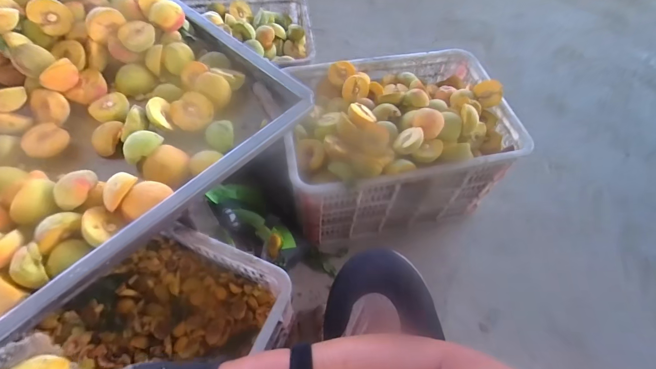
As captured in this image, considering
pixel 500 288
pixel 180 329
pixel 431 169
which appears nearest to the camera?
pixel 180 329

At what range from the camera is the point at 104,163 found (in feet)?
1.734

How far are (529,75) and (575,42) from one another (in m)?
0.470

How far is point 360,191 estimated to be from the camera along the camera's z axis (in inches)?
26.51

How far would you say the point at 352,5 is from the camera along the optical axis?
55.74 inches

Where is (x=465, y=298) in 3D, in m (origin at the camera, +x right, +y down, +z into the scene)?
(0.349, 0.290, 0.825)

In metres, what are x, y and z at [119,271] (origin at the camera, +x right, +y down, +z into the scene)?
(-0.404, 0.168, 0.626)

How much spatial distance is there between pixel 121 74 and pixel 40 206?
0.926 feet

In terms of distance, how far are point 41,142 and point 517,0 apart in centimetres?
181.8

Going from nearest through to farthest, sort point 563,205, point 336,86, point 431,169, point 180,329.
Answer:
point 180,329 → point 431,169 → point 336,86 → point 563,205

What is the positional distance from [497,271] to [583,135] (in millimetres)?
706

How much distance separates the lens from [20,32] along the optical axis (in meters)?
0.547

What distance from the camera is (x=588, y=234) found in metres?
0.950

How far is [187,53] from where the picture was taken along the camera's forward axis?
60.2cm

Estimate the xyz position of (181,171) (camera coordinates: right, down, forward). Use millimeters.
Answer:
(-219, -20, 484)

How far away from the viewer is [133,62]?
23.50 inches

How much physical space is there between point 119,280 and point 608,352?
1028mm

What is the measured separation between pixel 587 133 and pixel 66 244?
1.536m

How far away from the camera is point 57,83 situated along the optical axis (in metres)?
0.524

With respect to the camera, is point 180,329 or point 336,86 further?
point 336,86

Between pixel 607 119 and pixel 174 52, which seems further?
pixel 607 119

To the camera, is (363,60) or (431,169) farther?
(363,60)

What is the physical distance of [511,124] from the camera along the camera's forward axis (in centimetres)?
74.8
